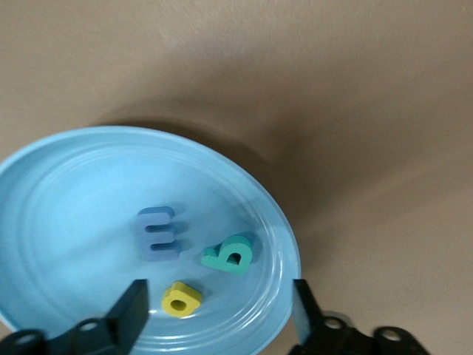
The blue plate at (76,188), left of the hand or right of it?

Left for the blue plate at (76,188).

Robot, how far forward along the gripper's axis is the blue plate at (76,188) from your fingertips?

0.5 in ahead.

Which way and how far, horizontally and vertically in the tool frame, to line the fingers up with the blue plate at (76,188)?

It's 3.4 in to the left and 2.2 in up in the gripper's frame.

